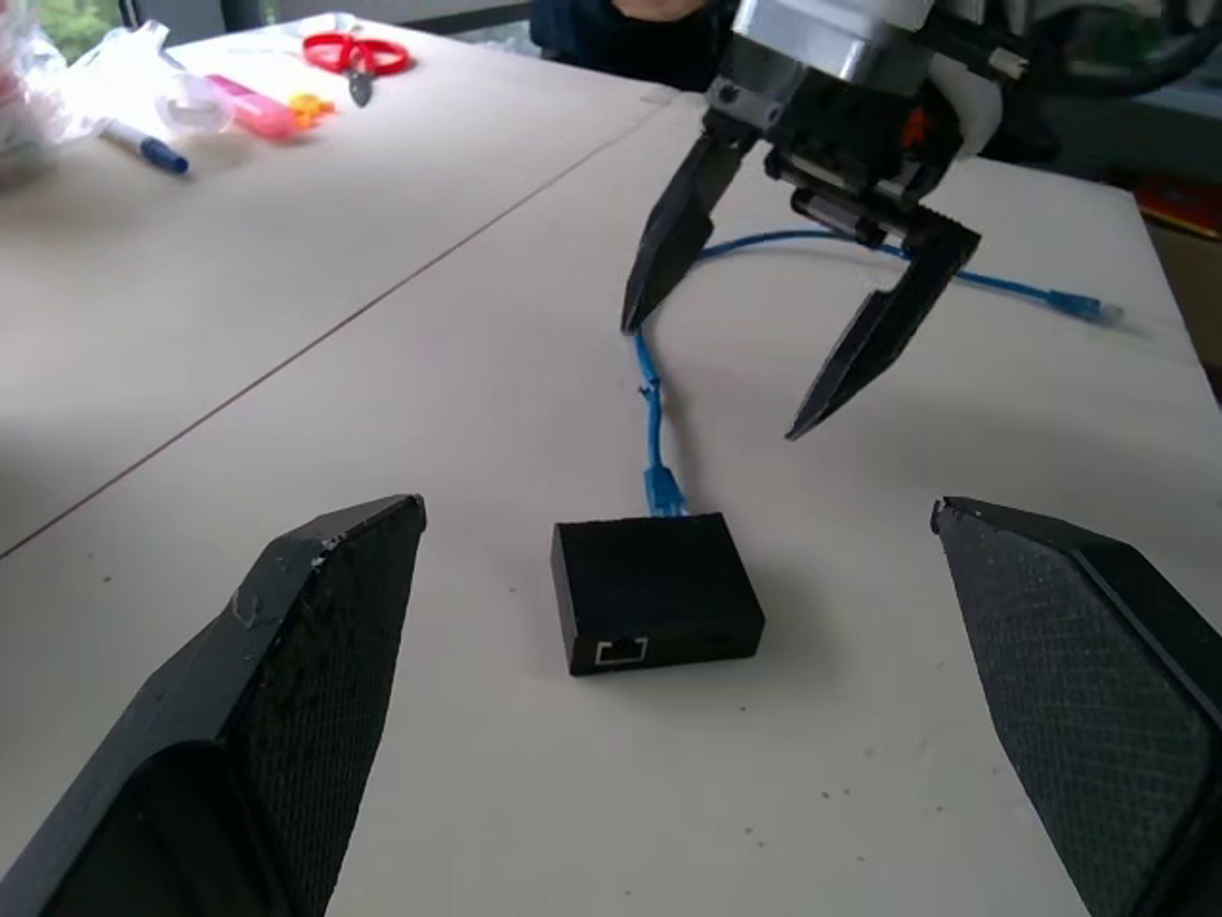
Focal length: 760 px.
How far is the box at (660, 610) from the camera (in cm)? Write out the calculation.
Physical span ≈ 4.6 cm
Opposite edges: (650, 518), (666, 666)
Span in pixels = sqrt((666 - 650)^2 + (666 - 518)^2) = 149 px
Distance = focal length * physical span / span in pixels = 760 * 4.6 / 149 = 23.5 cm
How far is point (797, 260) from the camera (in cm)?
44.1
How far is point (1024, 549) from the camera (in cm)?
8.1
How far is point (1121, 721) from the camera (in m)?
0.07
